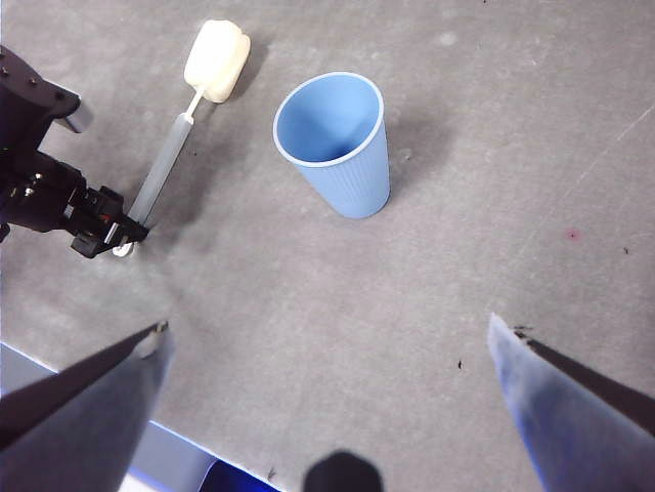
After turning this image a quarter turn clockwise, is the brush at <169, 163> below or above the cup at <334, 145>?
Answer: above
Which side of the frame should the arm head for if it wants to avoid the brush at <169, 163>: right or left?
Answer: right
